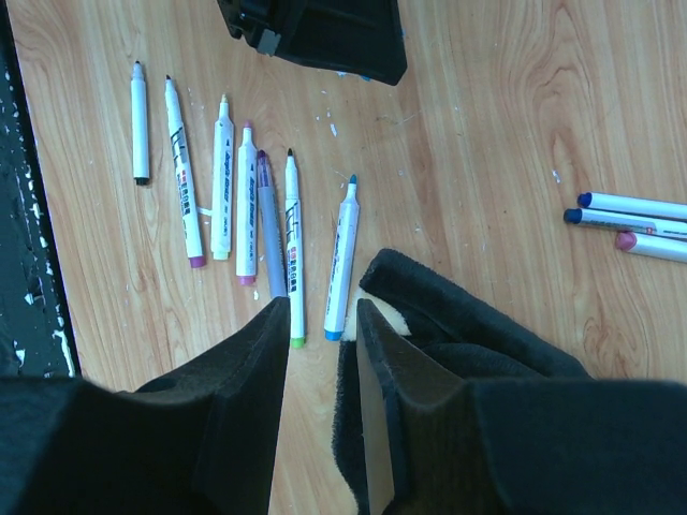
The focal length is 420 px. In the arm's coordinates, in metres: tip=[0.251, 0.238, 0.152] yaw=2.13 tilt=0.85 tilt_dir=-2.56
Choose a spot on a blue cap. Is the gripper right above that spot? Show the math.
Blue cap: at (333, 335)
Going straight down, the gripper lands at: (335, 280)
Offset right in the picture ~ -0.001 m
Offset up in the picture ~ -0.036 m
Picture right, in the arm's axes = (cos(yaw), sin(yaw)) = (cos(2.13), sin(2.13)) = (-0.531, 0.848)
Picture up, in the arm's axes = (-sin(yaw), cos(yaw)) = (-0.848, -0.531)
Move = offset right * picture right + offset up * picture up = -0.001 * (-0.531, 0.848) + (-0.036) * (-0.848, -0.531) = (0.031, 0.018) m
New position = tip + move = (0.251, 0.238) + (0.031, 0.018) = (0.282, 0.256) m
Distance to move = sqrt(0.031**2 + 0.018**2) = 0.036 m
Lined up (within 0.02 m)? 0.036 >= 0.02, so no
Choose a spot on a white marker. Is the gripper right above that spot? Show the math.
White marker: at (345, 244)
Going straight down, the gripper lands at: (335, 280)
Offset right in the picture ~ 0.006 m
Offset up in the picture ~ 0.025 m
Picture right, in the arm's axes = (cos(yaw), sin(yaw)) = (cos(2.13), sin(2.13)) = (-0.531, 0.848)
Picture up, in the arm's axes = (-sin(yaw), cos(yaw)) = (-0.848, -0.531)
Move = offset right * picture right + offset up * picture up = 0.006 * (-0.531, 0.848) + 0.025 * (-0.848, -0.531) = (-0.024, -0.008) m
New position = tip + move = (0.251, 0.238) + (-0.024, -0.008) = (0.227, 0.230) m
Distance to move = sqrt((-0.024)**2 + (-0.008)**2) = 0.025 m
Lined up (within 0.02 m)? 0.025 >= 0.02, so no
